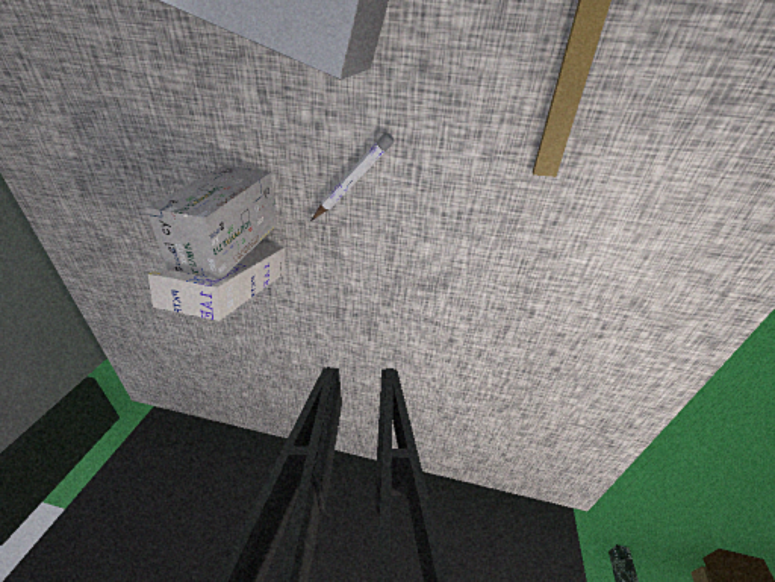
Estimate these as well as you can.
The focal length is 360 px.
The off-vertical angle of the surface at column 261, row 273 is 0 deg.
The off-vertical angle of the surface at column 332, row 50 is 90 deg.
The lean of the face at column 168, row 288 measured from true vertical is 76 deg.
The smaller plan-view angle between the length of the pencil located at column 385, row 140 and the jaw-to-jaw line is 46 deg.
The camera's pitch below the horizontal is 52 deg.
